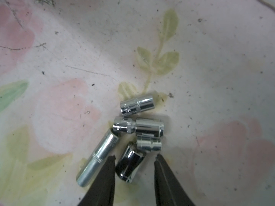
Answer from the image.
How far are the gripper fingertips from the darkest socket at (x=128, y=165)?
0.4 centimetres
